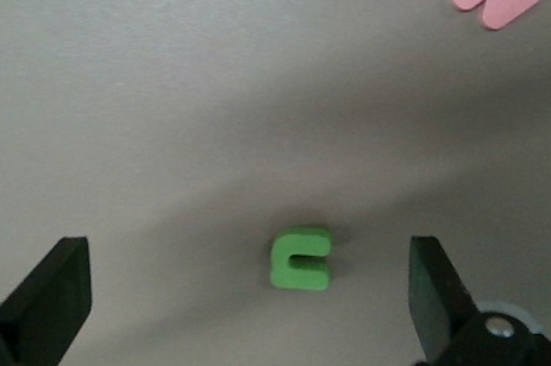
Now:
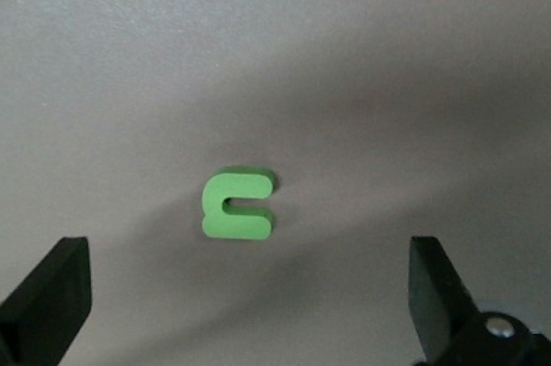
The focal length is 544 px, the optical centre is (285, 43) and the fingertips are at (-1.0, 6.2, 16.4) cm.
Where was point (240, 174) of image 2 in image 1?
[304, 236]
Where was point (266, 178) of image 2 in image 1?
[326, 238]
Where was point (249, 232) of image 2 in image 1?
[309, 284]
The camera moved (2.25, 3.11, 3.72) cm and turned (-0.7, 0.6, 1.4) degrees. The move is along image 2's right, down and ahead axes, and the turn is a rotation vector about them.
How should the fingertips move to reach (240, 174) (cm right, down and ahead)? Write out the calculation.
In image 1: (304, 236)
Lens distortion: small
Corrected for the turn = (304, 236) rotated by (0.7, -0.6, -1.4) degrees = (303, 228)
Parallax in x = 303 - 240 = 63 px
Pixels from centre = 303 - 285 = 18 px
Depth = (focal length * move right - pixels from centre * move ahead) / parallax = (544 * 2.25 - 18 * 3.72) / 63 = (1224 - 66.96) / 63 = 1157.04 / 63 = 18.4 cm
Right of the camera = (x - centre x) * depth / focal length = (240 - 285) * 18.4 / 544 = -1.5 cm
Down from the camera = (y - centre y) * depth / focal length = (174 - 43) * 18.4 / 544 = 4.4 cm
From the fingertips = (right, down, depth) - fingertips = (-1.5, 4.4, 18.4) - (-1.0, 6.2, 16.4) = (-0.5, -1.8, 2.0) cm
Is that point where the fingertips would close? no
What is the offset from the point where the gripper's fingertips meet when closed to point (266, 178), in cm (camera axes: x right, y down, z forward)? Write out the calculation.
In image 1: (326, 238)
Lens distortion: small
Corrected for the turn = (326, 238) rotated by (0.7, -0.6, -1.4) degrees = (325, 229)
Parallax in x = 325 - 266 = 59 px
Pixels from centre = 325 - 285 = 40 px
Depth = (focal length * move right - pixels from centre * move ahead) / parallax = (544 * 2.25 - 40 * 3.72) / 59 = (1224 - 148.8) / 59 = 1075.2 / 59 = 18.2 cm
Right of the camera = (x - centre x) * depth / focal length = (266 - 285) * 18.2 / 544 = -0.6 cm
Down from the camera = (y - centre y) * depth / focal length = (178 - 43) * 18.2 / 544 = 4.5 cm
From the fingertips = (right, down, depth) - fingertips = (-0.6, 4.5, 18.2) - (-1.0, 6.2, 16.4) = (0.4, -1.7, 1.8) cm
Is that point where the fingertips would close? no
